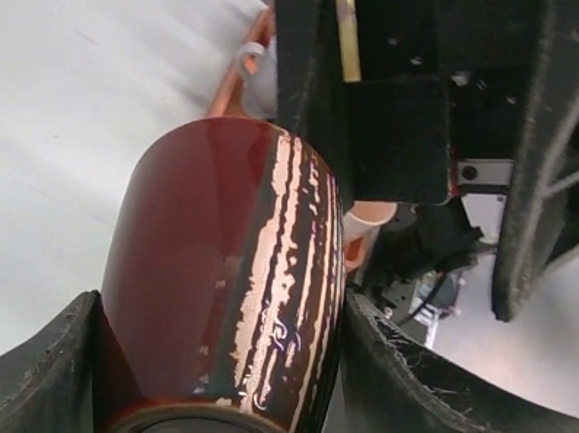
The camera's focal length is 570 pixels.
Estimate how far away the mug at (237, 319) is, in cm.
12.5
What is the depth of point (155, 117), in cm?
65.2
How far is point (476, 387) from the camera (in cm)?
8.5
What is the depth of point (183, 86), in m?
0.686
